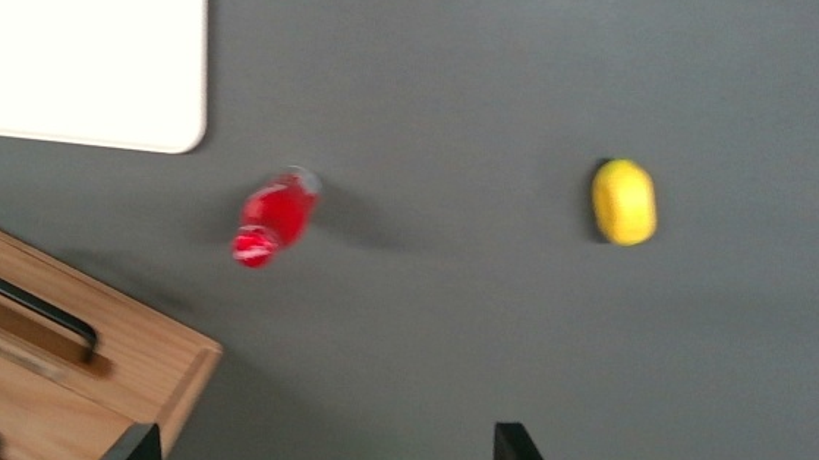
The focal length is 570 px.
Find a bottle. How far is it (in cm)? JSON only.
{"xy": [277, 211], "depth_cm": 45.3}
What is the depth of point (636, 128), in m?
0.543
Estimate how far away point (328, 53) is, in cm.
53.2
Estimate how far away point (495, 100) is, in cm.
53.9
